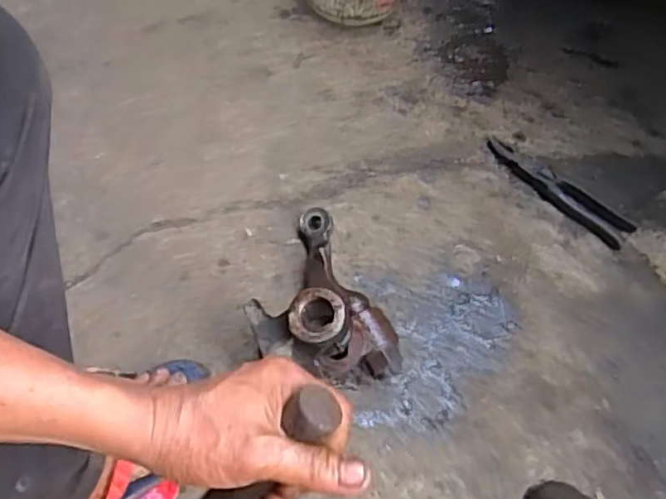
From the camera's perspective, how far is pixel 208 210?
0.833 metres

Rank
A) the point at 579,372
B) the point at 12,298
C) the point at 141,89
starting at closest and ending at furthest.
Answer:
the point at 12,298 → the point at 579,372 → the point at 141,89

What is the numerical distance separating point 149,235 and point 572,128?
2.053 ft

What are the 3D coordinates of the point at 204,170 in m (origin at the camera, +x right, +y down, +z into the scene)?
(-0.172, -0.106, 0.860)

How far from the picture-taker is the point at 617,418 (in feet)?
2.571

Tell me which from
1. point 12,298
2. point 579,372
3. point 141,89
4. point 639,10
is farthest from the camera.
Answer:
point 639,10

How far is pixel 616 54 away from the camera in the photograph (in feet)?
3.516

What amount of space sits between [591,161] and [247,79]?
50.7 centimetres

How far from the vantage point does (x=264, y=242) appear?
0.827 metres

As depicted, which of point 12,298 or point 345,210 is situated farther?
point 345,210

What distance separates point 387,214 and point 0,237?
0.527 m

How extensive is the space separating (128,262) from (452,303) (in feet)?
1.294

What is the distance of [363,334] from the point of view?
2.356ft

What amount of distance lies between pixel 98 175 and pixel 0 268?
1.331ft

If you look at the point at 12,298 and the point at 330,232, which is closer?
the point at 12,298

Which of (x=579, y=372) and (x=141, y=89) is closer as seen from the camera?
(x=579, y=372)

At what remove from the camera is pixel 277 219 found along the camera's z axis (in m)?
0.845

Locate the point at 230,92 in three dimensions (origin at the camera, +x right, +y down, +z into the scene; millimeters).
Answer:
(-149, -228, 931)

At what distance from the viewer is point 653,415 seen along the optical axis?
0.788m

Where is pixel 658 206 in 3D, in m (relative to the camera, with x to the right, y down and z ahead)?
(0.441, -0.062, 0.942)

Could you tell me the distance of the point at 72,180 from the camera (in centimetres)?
82.1

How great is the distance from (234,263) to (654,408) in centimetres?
50.8

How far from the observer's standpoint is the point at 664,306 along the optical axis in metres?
0.864
